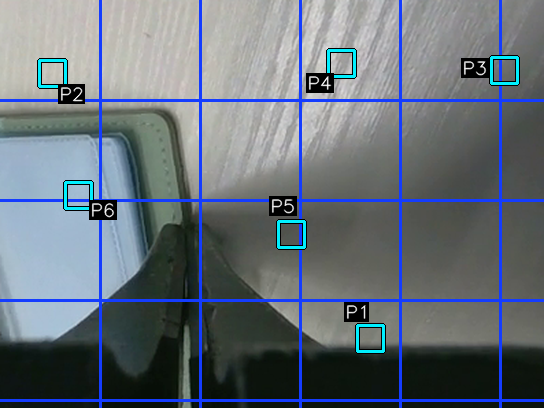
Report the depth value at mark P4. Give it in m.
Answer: 0.120
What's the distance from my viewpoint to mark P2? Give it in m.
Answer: 0.155
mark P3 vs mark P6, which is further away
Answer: mark P6
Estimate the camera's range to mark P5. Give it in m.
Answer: 0.140
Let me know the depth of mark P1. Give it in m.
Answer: 0.140
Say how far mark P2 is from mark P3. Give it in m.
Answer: 0.111
